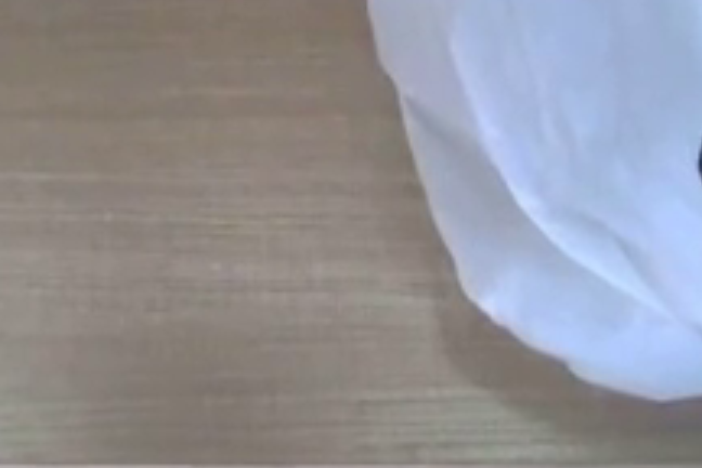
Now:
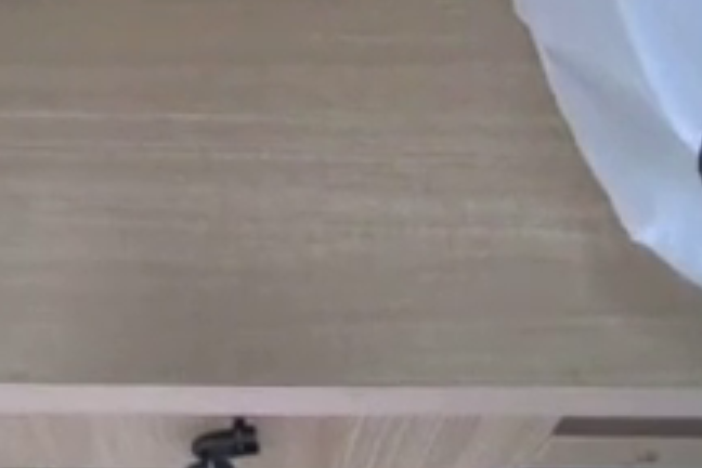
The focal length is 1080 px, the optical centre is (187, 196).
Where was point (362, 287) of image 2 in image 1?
[198, 358]
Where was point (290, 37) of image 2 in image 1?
[147, 90]
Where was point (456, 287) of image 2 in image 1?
[296, 357]
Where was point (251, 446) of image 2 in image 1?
out of view
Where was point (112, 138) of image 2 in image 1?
out of view
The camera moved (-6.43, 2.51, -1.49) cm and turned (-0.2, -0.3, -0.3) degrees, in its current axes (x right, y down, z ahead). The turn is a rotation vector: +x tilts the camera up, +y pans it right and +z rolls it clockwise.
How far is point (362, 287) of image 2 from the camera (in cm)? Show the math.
Match in image 1: (198, 358)
Lens distortion: small
Without the rotation = (198, 358) rotated by (0.2, 0.3, 0.3) degrees = (203, 354)
Parallax in x = 203 − 362 = -159 px
Pixels from centre = 203 − 187 = 16 px
Depth = (focal length × move right − pixels from centre × move ahead) / parallax = (1080 × (-6.43) − 16 × (-1.49)) / (-159) = (-6944.4 − (-23.84)) / (-159) = -6920.56 / (-159) = 43.5 cm
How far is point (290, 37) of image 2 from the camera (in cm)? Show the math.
Match in image 1: (147, 90)
Lens distortion: small
Without the rotation = (147, 90) rotated by (0.2, 0.3, 0.3) degrees = (153, 86)
Parallax in x = 153 − 290 = -137 px
Pixels from centre = 153 − 187 = -34 px
Depth = (focal length × move right − pixels from centre × move ahead) / parallax = (1080 × (-6.43) − (-34) × (-1.49)) / (-137) = (-6944.4 − 50.66) / (-137) = -6995.06 / (-137) = 51.1 cm
